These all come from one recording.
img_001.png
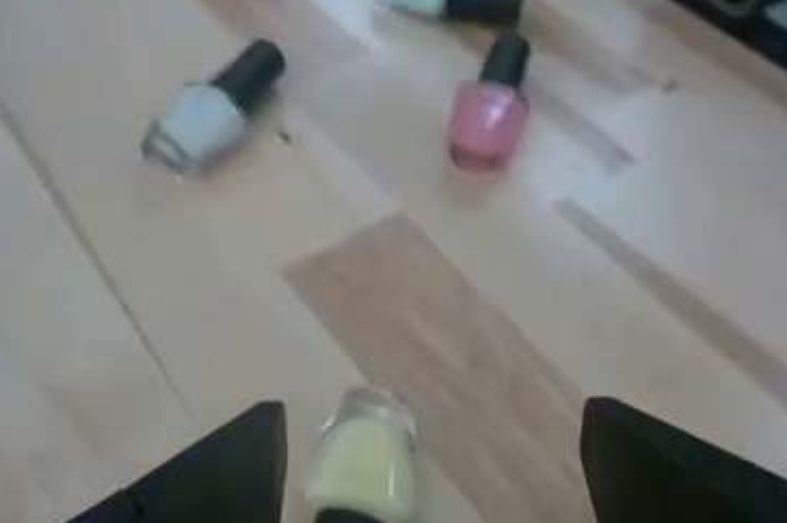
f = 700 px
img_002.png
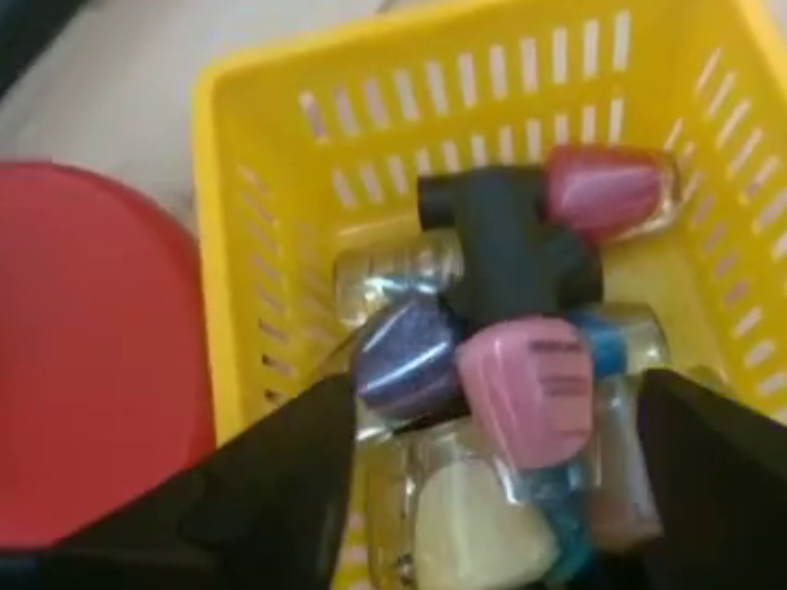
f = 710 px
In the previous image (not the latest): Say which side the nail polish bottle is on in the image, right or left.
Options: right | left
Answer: left
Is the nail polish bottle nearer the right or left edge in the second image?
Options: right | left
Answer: right
